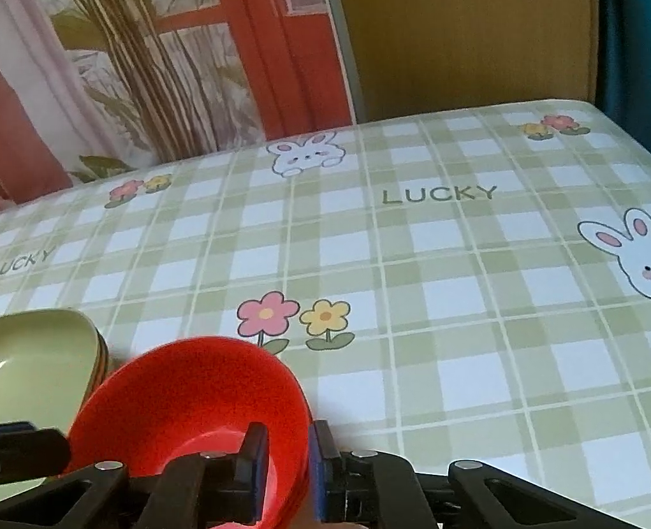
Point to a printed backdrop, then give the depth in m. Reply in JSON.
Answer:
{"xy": [53, 34], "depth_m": 0.447}

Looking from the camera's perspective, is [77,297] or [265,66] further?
[265,66]

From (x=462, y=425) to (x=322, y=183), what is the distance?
0.263m

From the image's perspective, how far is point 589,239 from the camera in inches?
12.36

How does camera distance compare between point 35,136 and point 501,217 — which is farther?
point 35,136

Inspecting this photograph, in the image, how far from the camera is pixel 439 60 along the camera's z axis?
51.4 cm

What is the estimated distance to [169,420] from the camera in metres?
0.198

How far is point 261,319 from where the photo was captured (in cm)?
31.5

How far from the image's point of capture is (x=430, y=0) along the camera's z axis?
1.527 feet

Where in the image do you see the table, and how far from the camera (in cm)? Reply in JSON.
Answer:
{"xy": [500, 321], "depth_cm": 27.5}

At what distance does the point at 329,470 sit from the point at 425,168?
1.181ft

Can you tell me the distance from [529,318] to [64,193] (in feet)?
1.799

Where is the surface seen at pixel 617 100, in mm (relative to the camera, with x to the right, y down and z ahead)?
(365, -214, 493)

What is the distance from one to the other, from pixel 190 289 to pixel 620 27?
21.50 inches

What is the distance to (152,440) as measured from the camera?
0.194 meters

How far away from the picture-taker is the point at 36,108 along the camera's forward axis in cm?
51.4

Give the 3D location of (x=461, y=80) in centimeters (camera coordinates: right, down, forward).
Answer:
(16.3, -22.2, 52.8)

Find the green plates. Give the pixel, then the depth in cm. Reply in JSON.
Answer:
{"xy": [15, 366], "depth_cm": 29.5}

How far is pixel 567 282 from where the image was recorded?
28.8 centimetres

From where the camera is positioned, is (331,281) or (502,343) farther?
(331,281)
